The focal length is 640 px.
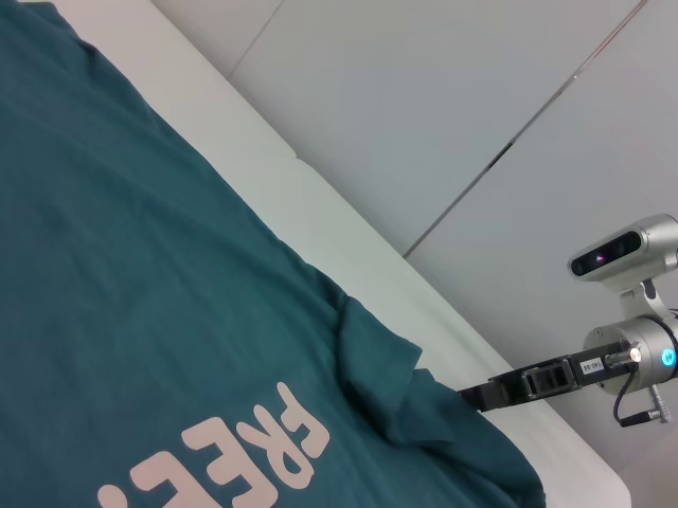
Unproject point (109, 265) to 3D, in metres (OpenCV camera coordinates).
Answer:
(-0.130, 0.003, 0.379)

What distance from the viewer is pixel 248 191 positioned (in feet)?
2.130

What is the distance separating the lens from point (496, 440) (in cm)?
48.3

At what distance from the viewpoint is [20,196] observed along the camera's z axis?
14.65 inches

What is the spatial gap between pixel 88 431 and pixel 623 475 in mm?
763

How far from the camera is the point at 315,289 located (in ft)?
1.746

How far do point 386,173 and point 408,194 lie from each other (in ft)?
0.145

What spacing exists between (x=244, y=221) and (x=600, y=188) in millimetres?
489

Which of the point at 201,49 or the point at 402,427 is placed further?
the point at 201,49

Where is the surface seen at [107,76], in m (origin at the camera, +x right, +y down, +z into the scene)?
(-0.200, -0.163, 0.581)

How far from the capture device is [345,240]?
0.747m

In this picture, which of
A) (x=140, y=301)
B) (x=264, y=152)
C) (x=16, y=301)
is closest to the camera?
(x=16, y=301)

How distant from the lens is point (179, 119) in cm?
67.2

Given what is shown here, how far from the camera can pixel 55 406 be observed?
0.272 metres

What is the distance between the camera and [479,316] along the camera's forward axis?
886 mm

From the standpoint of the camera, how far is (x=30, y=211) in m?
0.368

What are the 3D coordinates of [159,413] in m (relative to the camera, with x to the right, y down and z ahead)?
(-0.083, 0.074, 0.312)

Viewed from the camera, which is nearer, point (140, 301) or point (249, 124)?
point (140, 301)

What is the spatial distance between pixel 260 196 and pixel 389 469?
34.0cm

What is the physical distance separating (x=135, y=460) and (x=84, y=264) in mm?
131

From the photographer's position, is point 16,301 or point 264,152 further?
point 264,152

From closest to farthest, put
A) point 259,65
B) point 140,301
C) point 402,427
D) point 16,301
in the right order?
point 16,301
point 140,301
point 402,427
point 259,65

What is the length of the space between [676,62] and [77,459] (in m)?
0.784
